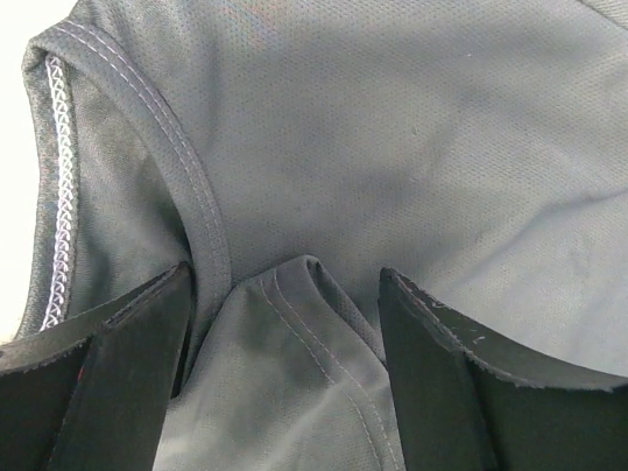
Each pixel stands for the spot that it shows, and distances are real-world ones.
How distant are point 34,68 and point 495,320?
0.605ft

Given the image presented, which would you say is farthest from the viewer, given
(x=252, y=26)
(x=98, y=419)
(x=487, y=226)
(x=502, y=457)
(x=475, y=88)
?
(x=487, y=226)

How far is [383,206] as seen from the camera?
0.159 metres

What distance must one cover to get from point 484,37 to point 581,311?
126 mm

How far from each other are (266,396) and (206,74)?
11.5 centimetres

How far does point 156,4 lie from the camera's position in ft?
0.394

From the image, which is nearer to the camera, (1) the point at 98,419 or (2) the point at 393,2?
(1) the point at 98,419

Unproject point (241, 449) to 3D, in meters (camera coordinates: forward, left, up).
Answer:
(0.175, 0.028, -0.082)

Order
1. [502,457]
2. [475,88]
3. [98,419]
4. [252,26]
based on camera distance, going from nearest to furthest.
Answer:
[502,457]
[98,419]
[252,26]
[475,88]

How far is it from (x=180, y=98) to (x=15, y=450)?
0.098 meters

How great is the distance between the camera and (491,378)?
65 mm

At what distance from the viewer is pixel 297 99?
139mm

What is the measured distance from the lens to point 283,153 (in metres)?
0.144

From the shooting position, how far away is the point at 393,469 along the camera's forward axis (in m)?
0.192

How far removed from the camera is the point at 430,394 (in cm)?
9.3

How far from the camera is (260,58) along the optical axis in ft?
0.432

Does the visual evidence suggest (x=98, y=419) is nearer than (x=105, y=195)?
Yes

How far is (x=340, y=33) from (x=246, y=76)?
31mm

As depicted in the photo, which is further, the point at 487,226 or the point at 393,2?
the point at 487,226

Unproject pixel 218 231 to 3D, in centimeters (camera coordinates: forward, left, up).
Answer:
(14.2, 3.0, 0.1)

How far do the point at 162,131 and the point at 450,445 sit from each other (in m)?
0.105

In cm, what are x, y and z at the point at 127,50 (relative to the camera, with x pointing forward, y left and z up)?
(12.3, 5.2, 5.1)

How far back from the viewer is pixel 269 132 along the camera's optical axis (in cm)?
14.0
